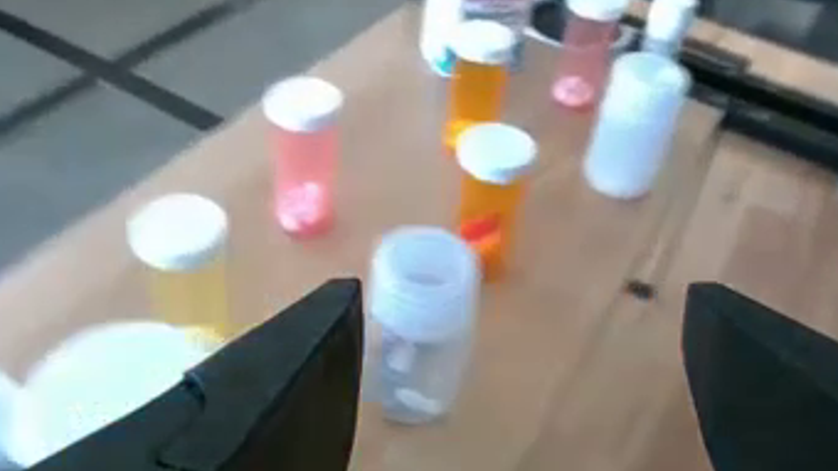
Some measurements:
Q1. From which side of the photo should a sideways-moving cover start so that the cap @ (304, 99) stays visible longer than the yellow bottle @ (178, 228), left or right?
A1. left

Q2. Name the side of the cap @ (304, 99) where the yellow bottle @ (178, 228) is, left or right.
A2. left

